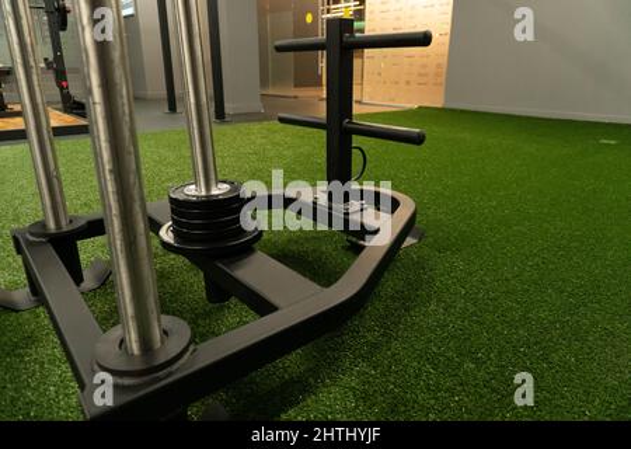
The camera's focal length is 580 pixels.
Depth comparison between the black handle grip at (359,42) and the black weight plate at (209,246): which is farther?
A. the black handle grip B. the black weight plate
A
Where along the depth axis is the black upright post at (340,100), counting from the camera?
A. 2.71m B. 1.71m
B
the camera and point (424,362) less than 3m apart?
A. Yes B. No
A
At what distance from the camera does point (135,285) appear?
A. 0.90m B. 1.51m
A
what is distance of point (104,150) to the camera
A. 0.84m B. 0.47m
A
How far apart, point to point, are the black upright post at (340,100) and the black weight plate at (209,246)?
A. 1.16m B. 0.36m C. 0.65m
C
